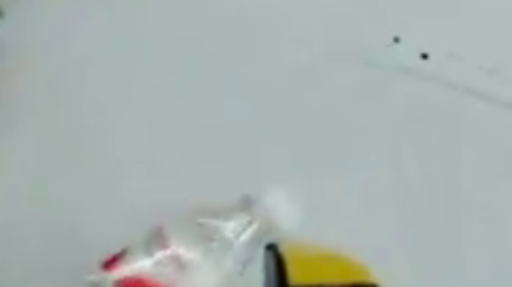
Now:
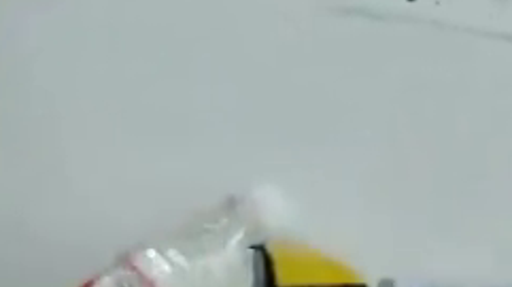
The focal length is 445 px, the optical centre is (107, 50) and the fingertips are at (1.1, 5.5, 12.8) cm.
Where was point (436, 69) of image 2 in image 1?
[436, 121]
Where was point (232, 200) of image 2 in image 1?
[248, 199]
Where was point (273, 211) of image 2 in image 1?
[284, 215]
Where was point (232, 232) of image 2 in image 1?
[247, 227]
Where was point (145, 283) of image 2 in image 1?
[170, 253]
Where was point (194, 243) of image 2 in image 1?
[215, 229]
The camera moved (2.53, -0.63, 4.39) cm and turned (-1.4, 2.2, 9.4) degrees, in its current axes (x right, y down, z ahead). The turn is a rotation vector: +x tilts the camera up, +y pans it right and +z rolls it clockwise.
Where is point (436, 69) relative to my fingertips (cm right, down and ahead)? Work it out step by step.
In image 1: (436, 121)
Lens distortion: too large to triangulate
Depth by eye ≈ 23.9 cm
Right of the camera ≈ 22.1 cm
Down from the camera ≈ 1.2 cm
Offset = (right, down, depth) - fingertips = (22.1, 1.2, 23.9) - (1.1, 5.5, 12.8) = (21.0, -4.3, 11.1) cm
Would the fingertips close on that exact spot? no
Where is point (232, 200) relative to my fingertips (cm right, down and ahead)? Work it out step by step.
In image 1: (248, 199)
Lens distortion: large, but it has little effect on this depth
Without the rotation = (248, 199) rotated by (1.4, -2.2, -9.4) degrees = (250, 162)
Shift in y = 162 - 200 = -38 px
Pixels from centre = 162 - 50 = 112 px
Depth = (focal length × move down - pixels from centre × move ahead) / shift = (445 × (-0.63) - 112 × 4.39) / (-38) = (-280.35 - 491.68) / (-38) = -772.03 / (-38) = 20.3 cm
Right of the camera ≈ 6.1 cm
Down from the camera ≈ 7.4 cm
Offset = (right, down, depth) - fingertips = (6.1, 7.4, 20.3) - (1.1, 5.5, 12.8) = (5.0, 1.9, 7.5) cm
Would the fingertips close on that exact spot? no
